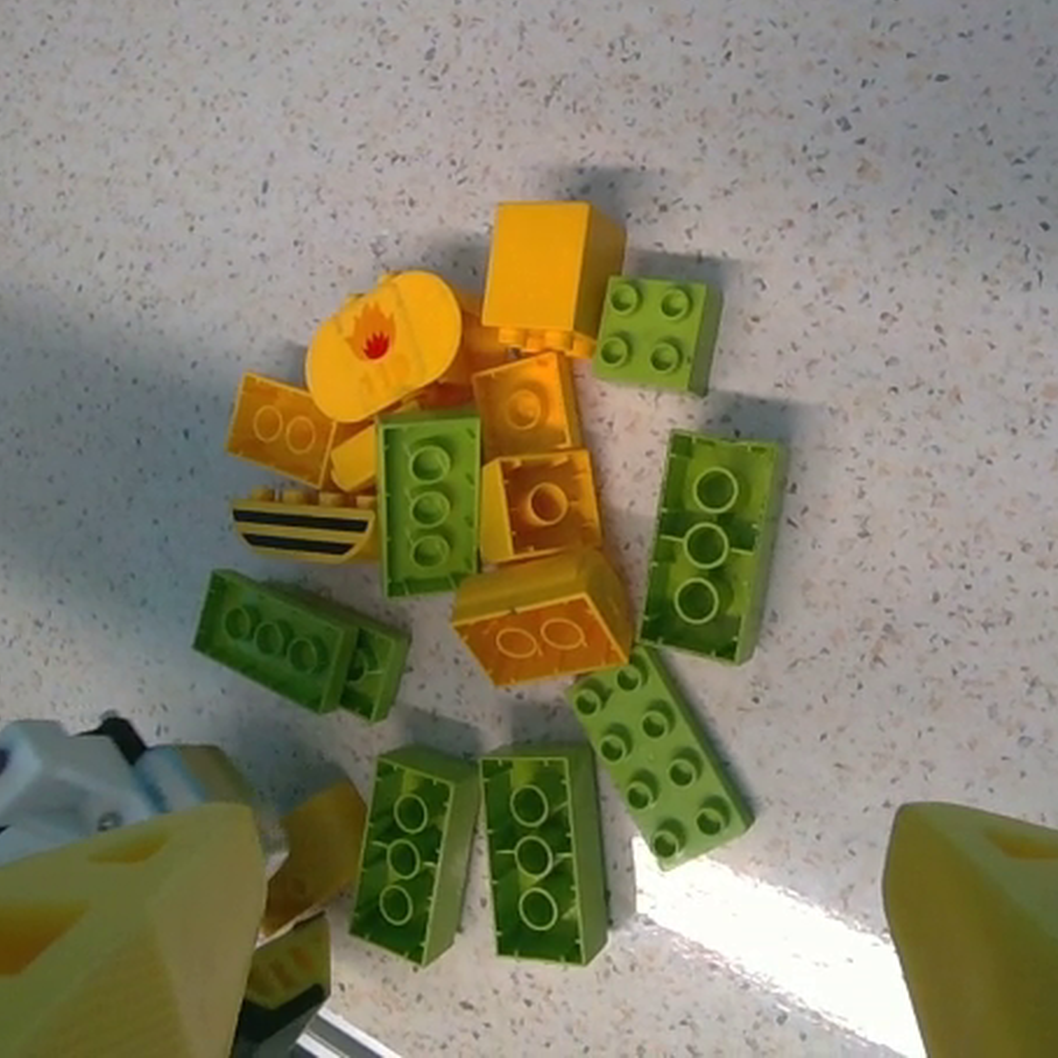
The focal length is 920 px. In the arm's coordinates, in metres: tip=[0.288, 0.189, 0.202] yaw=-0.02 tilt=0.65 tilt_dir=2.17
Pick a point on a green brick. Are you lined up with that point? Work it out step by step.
Green brick: at (686, 807)
Where the gripper would land, going straight down: (834, 659)
Gap right in the picture ≈ -0.044 m
Gap up in the picture ≈ -0.045 m
Picture right, in the arm's axes = (cos(yaw), sin(yaw)) = (cos(-0.02), sin(-0.02)) = (1.000, -0.020)
Picture up, in the arm's axes = (-sin(yaw), cos(yaw)) = (0.020, 1.000)
Move = gap right × picture right + gap up × picture up = -0.044 × (1.000, -0.020) + (-0.045) × (0.020, 1.000) = (-0.045, -0.044) m
New position = tip + move = (0.288, 0.189) + (-0.045, -0.044) = (0.243, 0.145) m
Distance to move = √((-0.045)² + (-0.044)²) = 0.063 m
Lined up (within 0.02 m)? 0.063 ≥ 0.02, so no
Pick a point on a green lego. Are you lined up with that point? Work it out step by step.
Green lego: at (422, 812)
Where the gripper would land, going straight down: (834, 659)
Gap right in the picture ≈ -0.135 m
Gap up in the picture ≈ -0.055 m
Picture right, in the arm's axes = (cos(yaw), sin(yaw)) = (cos(-0.02), sin(-0.02)) = (1.000, -0.020)
Picture up, in the arm's axes = (-sin(yaw), cos(yaw)) = (0.020, 1.000)
Move = gap right × picture right + gap up × picture up = -0.135 × (1.000, -0.020) + (-0.055) × (0.020, 1.000) = (-0.136, -0.052) m
New position = tip + move = (0.288, 0.189) + (-0.136, -0.052) = (0.152, 0.137) m
Distance to move = √((-0.136)² + (-0.052)²) = 0.146 m
Lined up (within 0.02 m)? 0.146 ≥ 0.02, so no
